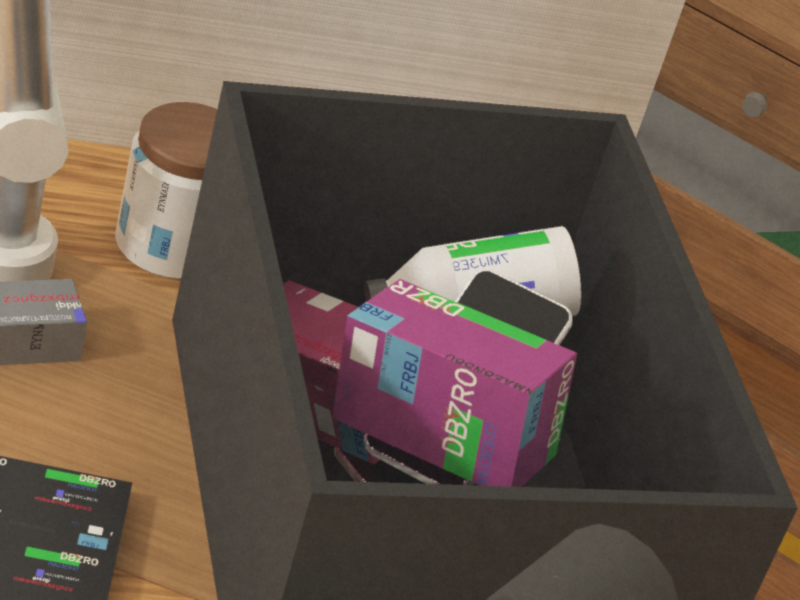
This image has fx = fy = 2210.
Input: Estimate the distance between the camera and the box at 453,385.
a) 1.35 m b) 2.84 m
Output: a
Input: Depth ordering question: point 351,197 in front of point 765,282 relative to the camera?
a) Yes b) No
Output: a
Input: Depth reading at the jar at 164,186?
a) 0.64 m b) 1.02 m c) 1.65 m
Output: c
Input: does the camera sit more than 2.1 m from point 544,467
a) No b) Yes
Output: a
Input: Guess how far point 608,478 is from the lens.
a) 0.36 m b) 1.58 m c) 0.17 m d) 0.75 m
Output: b
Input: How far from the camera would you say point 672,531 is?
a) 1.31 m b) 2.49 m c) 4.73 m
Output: a
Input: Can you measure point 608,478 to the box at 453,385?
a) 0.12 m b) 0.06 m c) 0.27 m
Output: c
